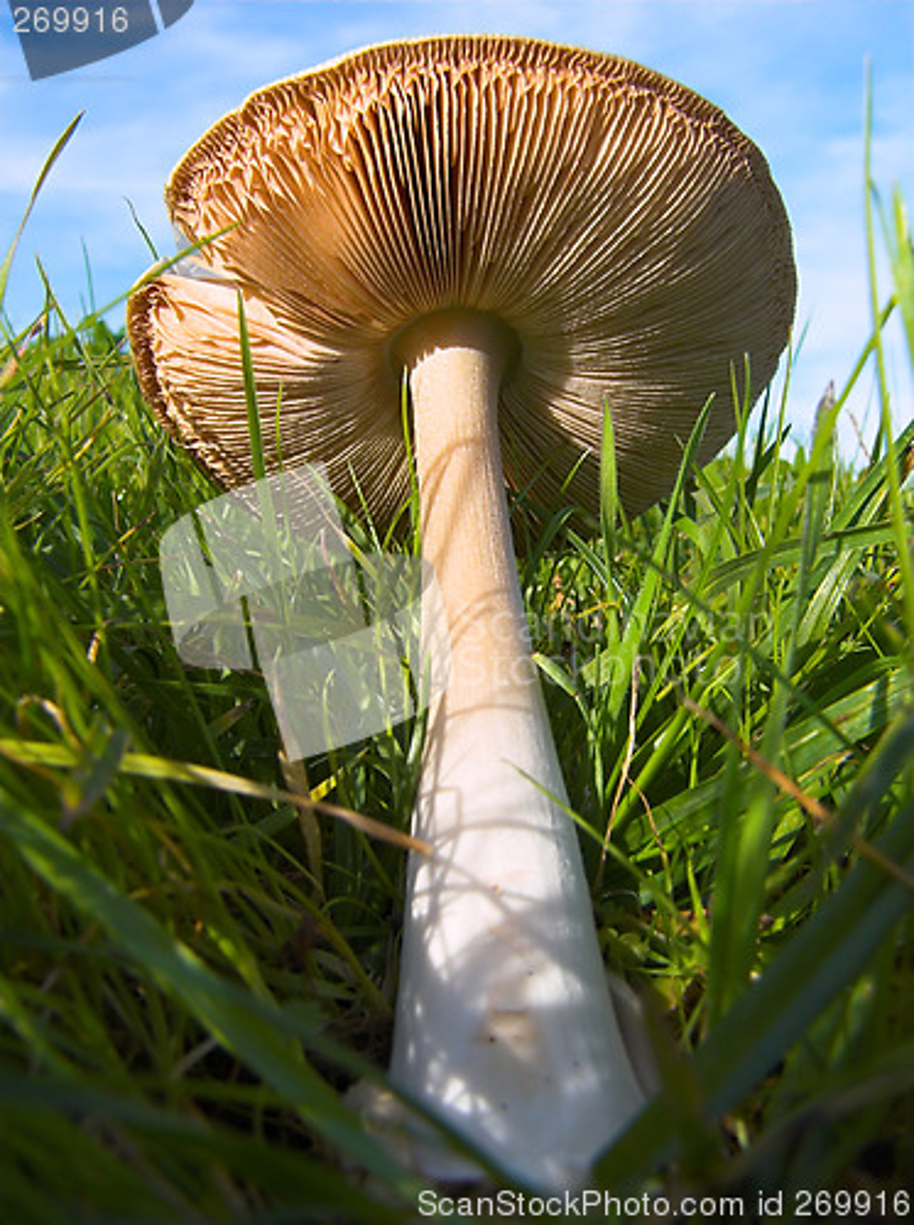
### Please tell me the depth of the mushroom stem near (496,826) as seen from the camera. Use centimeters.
13.9 centimeters

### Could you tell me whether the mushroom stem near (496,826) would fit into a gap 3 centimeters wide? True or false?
True

